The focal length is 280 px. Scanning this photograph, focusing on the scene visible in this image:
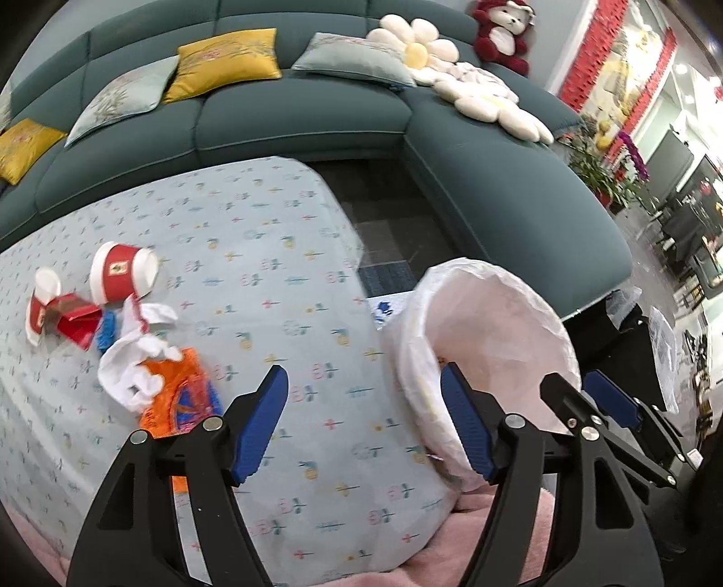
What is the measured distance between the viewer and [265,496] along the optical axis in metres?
0.18

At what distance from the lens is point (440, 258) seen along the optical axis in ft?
3.15

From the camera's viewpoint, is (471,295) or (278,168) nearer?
(471,295)

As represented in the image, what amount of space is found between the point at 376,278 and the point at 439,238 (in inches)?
13.05

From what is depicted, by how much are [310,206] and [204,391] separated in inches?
10.60

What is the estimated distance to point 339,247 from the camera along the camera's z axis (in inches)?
13.18

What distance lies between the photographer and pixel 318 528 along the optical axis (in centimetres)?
17.5

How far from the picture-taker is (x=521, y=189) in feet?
1.93

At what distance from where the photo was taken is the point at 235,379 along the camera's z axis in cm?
23.3

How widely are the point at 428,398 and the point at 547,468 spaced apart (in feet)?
0.55

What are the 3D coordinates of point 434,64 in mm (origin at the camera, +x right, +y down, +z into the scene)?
(358, -1143, 1003)

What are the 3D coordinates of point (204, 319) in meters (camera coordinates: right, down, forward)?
(-0.166, 0.027, 0.257)

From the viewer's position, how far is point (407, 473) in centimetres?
21.4

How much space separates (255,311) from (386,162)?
1.14 metres

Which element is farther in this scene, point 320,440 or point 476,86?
point 476,86

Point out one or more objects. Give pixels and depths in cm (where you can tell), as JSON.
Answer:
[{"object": "tipped red paper cup", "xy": [120, 271]}, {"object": "pale floral cloth", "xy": [253, 253], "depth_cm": 31.0}, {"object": "teal sectional sofa", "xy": [497, 181], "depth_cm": 59.4}]

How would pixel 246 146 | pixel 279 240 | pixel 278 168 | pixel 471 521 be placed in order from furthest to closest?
pixel 246 146
pixel 278 168
pixel 279 240
pixel 471 521

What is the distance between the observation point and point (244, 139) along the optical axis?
663 mm
